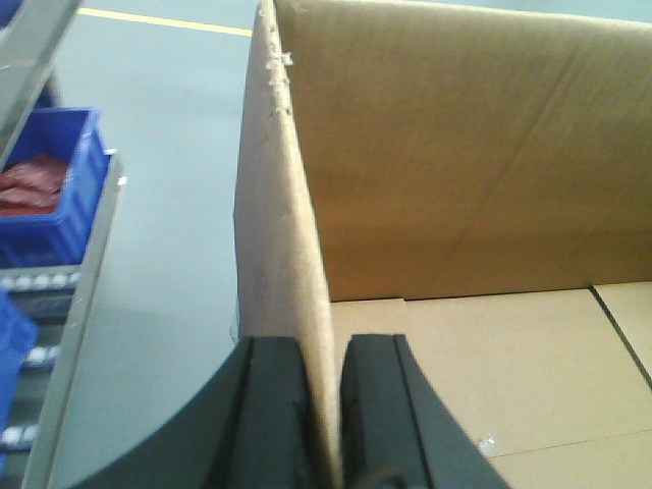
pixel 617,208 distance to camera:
33.6 centimeters
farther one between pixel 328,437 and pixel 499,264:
pixel 499,264
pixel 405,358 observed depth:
9.5 centimeters
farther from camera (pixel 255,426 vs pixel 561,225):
pixel 561,225
